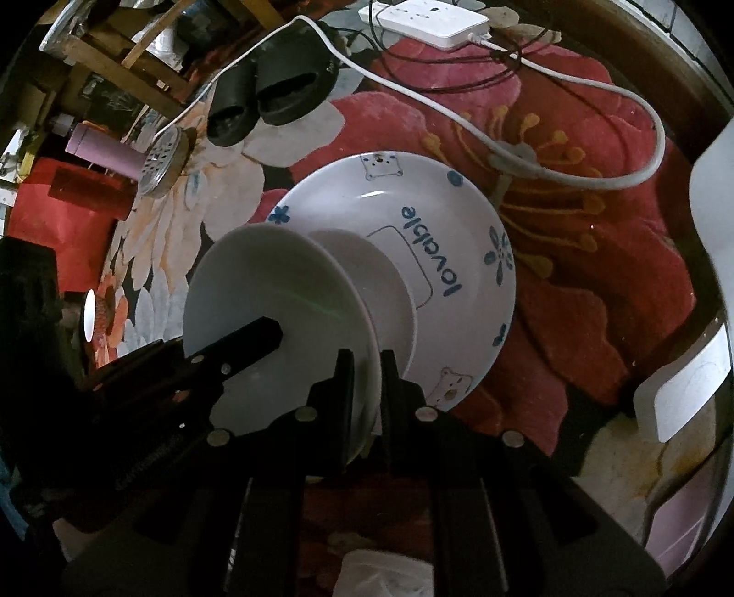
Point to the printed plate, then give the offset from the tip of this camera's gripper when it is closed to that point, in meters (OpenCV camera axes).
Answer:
(440,256), offset (0.050, -0.060, 0.051)

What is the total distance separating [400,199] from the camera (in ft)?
0.645

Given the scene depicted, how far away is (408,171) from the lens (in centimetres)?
18.0

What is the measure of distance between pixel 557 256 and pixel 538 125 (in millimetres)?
130

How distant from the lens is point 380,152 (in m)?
0.178

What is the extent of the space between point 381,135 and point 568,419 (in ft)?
0.972

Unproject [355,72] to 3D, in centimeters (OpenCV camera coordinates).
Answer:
(-0.9, -27.1, 27.0)

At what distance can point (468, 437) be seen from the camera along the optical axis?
0.068 m

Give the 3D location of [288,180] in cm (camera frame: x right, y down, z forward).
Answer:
(-7.9, -11.9, 27.6)

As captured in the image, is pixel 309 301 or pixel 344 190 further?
pixel 344 190

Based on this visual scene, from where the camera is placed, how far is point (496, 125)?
20.4cm

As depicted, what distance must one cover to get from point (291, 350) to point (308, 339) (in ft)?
0.041

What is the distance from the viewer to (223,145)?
0.325 metres

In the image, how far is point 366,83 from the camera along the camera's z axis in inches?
10.27

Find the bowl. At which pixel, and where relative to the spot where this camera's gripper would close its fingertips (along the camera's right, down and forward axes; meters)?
(285,294), offset (-0.041, -0.036, 0.013)

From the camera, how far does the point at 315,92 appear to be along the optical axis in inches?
10.45

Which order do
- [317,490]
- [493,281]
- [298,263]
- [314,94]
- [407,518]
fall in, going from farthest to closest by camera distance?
[314,94], [317,490], [407,518], [493,281], [298,263]

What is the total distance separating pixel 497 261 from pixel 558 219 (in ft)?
0.297

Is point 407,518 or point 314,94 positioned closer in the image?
point 407,518
